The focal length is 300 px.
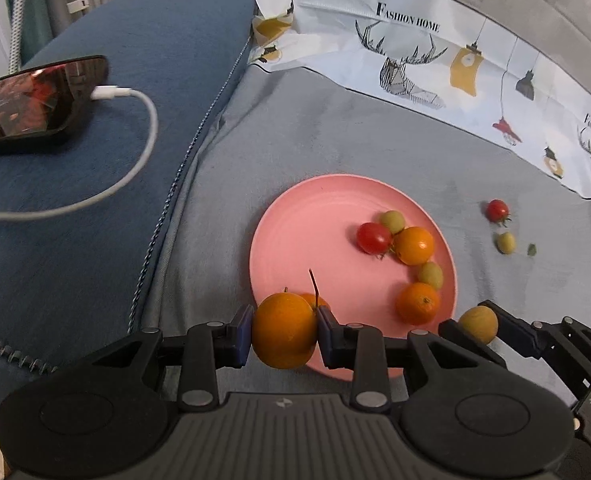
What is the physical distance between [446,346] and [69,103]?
0.208 metres

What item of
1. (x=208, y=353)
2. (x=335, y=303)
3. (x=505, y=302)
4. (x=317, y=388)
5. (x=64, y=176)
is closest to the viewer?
(x=208, y=353)

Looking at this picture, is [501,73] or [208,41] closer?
[208,41]

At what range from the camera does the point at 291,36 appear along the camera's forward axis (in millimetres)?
443

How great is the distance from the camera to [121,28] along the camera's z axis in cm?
18.3

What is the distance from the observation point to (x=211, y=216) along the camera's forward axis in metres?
0.258

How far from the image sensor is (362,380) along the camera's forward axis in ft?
0.223

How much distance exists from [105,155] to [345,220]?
0.724ft

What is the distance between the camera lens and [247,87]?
369 millimetres

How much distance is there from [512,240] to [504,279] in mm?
53

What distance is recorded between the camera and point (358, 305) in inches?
10.11

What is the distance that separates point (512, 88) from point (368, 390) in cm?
69.7

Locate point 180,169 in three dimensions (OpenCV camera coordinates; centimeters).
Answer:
(-10.7, -6.6, 25.6)

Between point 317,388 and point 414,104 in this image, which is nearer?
point 317,388

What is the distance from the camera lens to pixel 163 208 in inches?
9.21

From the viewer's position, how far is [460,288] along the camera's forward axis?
28.3cm

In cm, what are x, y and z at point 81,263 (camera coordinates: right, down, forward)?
(-11.9, 1.3, 13.5)

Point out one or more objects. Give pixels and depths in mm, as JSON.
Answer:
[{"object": "orange", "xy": [284, 332], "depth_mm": 128}]
